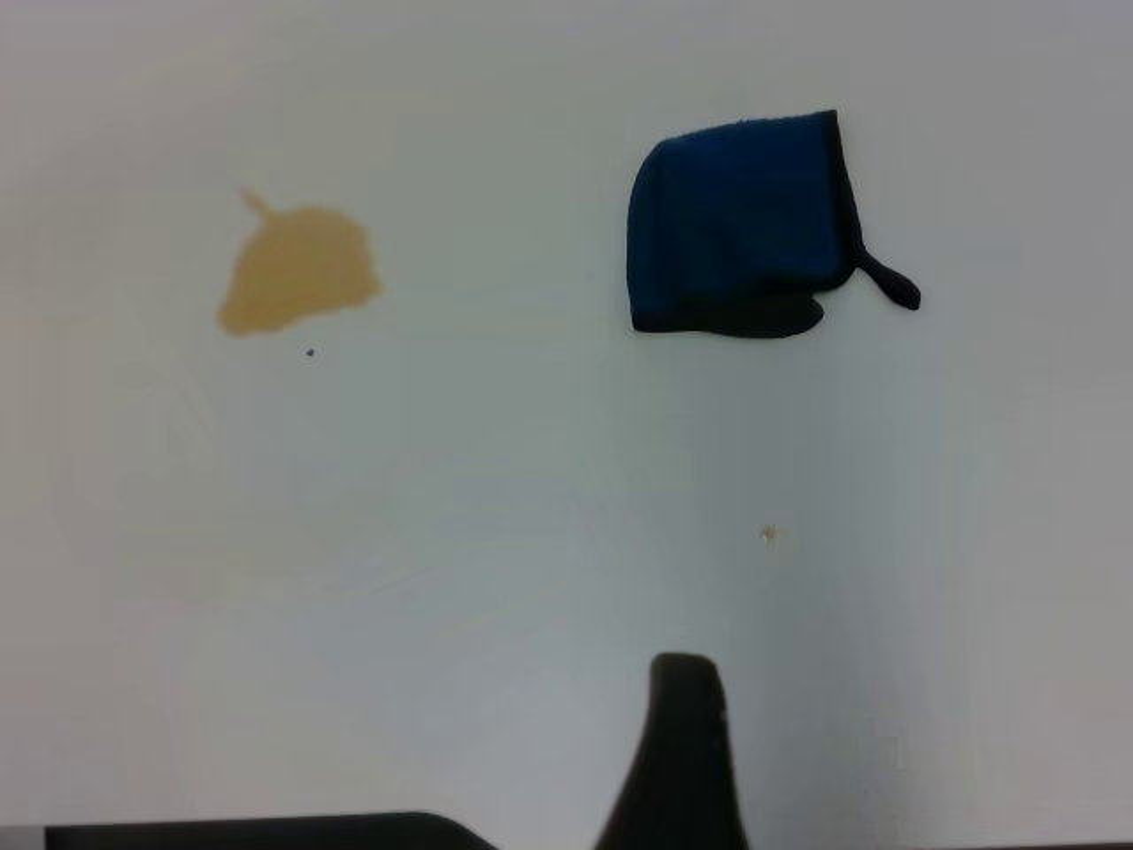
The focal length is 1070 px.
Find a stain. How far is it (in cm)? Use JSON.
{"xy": [305, 266], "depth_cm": 61.2}
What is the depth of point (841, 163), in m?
0.593
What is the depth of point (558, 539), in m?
0.543
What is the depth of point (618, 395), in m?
0.566
